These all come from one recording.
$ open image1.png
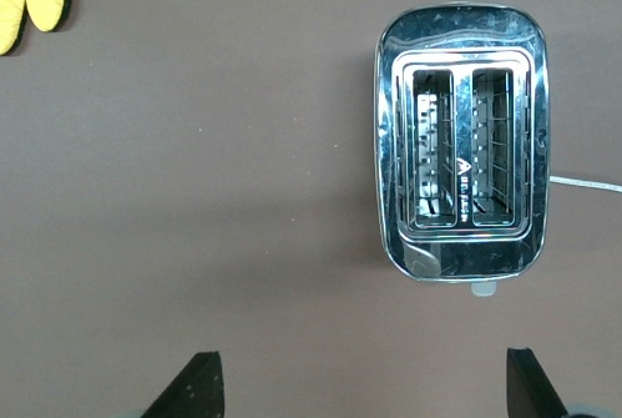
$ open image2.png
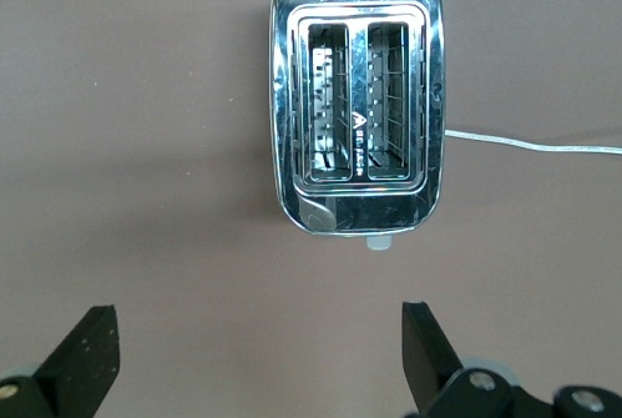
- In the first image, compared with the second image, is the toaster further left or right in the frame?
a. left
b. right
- b
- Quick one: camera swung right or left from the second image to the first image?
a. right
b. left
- b
